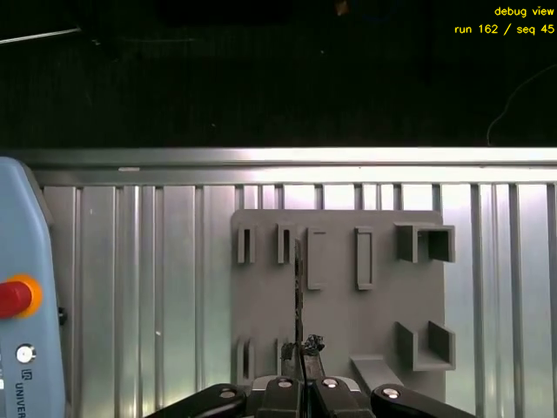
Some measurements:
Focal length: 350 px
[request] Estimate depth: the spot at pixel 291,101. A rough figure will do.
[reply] 1158 millimetres
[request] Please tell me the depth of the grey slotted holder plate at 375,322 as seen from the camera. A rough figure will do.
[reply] 334 millimetres
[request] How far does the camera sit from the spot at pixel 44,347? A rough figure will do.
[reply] 293 millimetres
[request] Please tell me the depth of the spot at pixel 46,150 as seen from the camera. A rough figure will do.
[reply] 339 millimetres
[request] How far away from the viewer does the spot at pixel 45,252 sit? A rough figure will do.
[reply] 298 millimetres
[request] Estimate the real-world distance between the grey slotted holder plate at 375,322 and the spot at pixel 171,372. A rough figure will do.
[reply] 206 millimetres
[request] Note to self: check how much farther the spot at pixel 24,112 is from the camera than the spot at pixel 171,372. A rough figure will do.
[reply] 797 millimetres
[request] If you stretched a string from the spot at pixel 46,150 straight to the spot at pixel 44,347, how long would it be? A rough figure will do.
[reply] 186 millimetres
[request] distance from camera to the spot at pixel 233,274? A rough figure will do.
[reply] 335 millimetres
